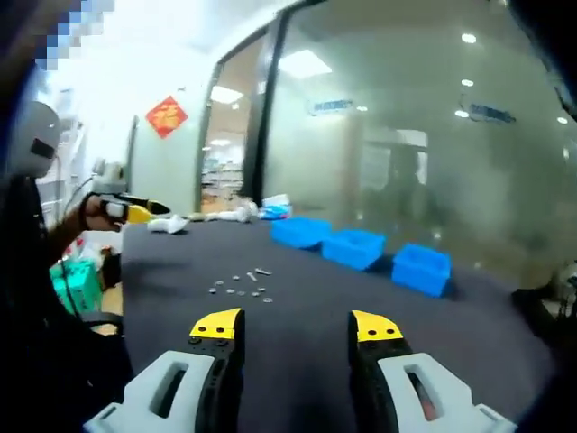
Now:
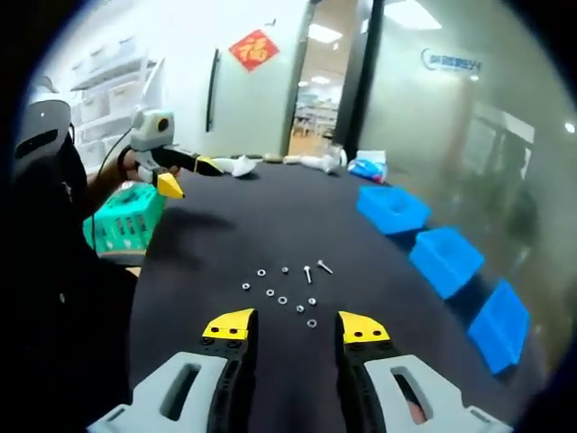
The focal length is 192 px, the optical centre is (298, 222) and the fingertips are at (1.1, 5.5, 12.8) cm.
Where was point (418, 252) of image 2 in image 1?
[328, 248]
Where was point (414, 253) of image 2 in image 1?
[325, 251]
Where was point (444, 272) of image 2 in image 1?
[354, 253]
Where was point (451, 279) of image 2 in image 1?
[362, 255]
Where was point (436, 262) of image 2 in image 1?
[346, 249]
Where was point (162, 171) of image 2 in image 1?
[131, 205]
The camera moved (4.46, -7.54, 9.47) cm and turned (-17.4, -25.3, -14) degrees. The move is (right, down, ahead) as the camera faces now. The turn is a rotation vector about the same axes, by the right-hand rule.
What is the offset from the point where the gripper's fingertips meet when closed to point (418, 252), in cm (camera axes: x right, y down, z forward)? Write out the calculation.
Same point in image 1: (328, 248)
Lens distortion: too large to triangulate
Estimated depth: about 27.7 cm
Right of the camera: about 20.6 cm
Down from the camera: about 5.1 cm
Offset = (right, down, depth) - fingertips = (20.6, 5.1, 27.7) - (1.1, 5.5, 12.8) = (19.5, -0.4, 14.9) cm
Between the fingers? no
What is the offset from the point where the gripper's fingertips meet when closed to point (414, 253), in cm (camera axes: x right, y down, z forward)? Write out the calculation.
Same point in image 1: (325, 251)
Lens distortion: too large to triangulate
Estimated depth: about 28.8 cm
Right of the camera: about 20.3 cm
Down from the camera: about 5.5 cm
Offset = (right, down, depth) - fingertips = (20.3, 5.5, 28.8) - (1.1, 5.5, 12.8) = (19.2, 0.0, 16.0) cm
Between the fingers? no
